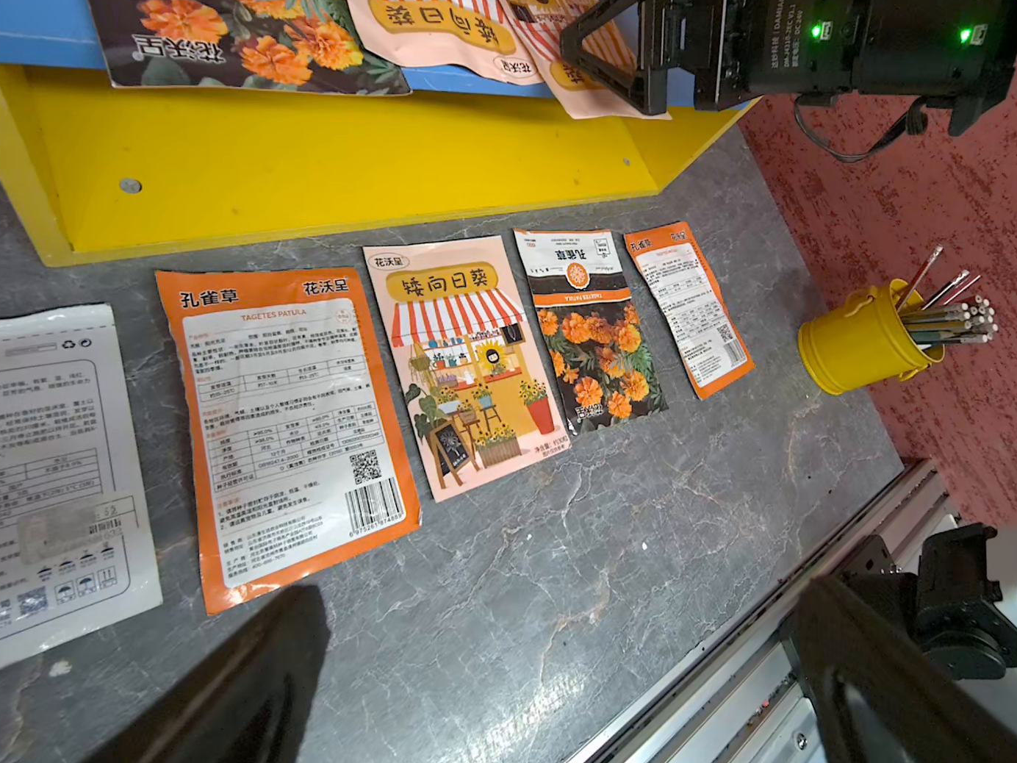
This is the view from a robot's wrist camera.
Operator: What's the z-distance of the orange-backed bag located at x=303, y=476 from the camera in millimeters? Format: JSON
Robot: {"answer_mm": 279}
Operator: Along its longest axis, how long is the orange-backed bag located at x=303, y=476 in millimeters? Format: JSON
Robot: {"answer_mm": 168}
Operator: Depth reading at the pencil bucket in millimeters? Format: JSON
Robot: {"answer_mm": 555}
